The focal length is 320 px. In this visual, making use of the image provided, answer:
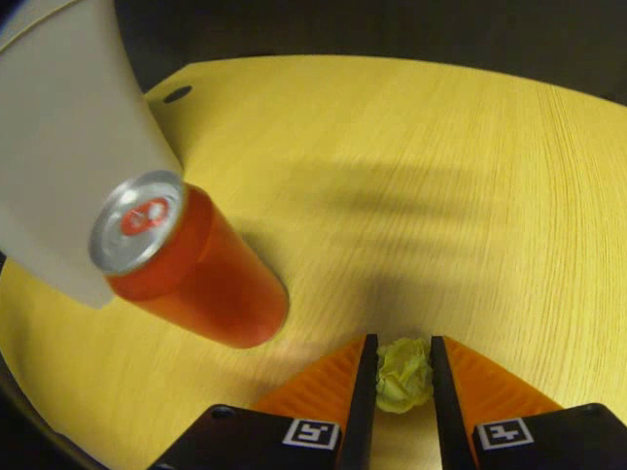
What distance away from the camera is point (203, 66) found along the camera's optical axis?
545mm

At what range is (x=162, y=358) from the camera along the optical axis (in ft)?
0.702

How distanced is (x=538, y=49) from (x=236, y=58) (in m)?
0.529

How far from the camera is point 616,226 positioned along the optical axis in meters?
0.170

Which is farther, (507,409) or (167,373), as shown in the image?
(167,373)

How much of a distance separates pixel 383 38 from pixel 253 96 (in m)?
0.213

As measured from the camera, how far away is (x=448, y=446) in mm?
62

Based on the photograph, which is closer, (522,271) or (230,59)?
(522,271)

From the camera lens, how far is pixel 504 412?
0.070 metres

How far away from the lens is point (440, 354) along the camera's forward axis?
0.122 m

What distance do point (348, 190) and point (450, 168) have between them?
3.75 inches

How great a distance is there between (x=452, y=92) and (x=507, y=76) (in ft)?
0.393

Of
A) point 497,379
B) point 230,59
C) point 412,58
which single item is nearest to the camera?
point 497,379

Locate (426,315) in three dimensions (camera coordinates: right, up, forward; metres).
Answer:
(0.071, -0.061, 0.186)

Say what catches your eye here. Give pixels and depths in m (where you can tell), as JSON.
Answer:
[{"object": "red pop can", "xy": [189, 262]}, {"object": "crumpled paper", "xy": [403, 374], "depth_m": 0.121}, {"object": "garbage bin", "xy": [52, 151]}]

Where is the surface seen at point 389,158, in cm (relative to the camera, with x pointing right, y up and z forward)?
(6.9, 8.1, 27.2)

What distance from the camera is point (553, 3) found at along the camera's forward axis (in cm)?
16.9

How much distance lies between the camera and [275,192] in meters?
0.280
